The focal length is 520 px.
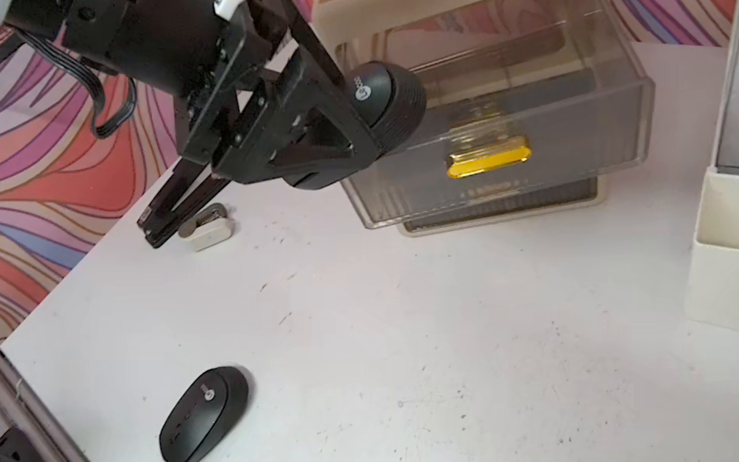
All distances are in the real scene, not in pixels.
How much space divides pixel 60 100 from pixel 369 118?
612mm

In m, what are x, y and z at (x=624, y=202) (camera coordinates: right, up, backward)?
(0.248, 0.027, -0.508)

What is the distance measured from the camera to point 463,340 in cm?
47.4

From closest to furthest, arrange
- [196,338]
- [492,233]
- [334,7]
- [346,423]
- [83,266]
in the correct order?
[334,7] → [346,423] → [492,233] → [196,338] → [83,266]

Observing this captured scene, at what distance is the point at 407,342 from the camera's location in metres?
0.492

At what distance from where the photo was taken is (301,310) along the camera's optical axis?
0.558 m

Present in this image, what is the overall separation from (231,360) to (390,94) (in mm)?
352

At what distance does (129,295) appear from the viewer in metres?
0.663

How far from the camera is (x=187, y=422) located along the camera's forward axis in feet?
1.606

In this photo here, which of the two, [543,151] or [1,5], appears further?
[543,151]

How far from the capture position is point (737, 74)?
1.379ft

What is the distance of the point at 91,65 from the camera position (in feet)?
0.785

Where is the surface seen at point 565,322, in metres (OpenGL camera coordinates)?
(0.170, -0.074, -0.455)

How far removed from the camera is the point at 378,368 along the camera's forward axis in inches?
19.08

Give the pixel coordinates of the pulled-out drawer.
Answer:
(565, 120)

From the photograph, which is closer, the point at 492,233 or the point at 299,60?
the point at 299,60

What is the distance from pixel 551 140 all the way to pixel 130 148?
0.702 m

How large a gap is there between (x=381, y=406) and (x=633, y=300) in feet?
0.766
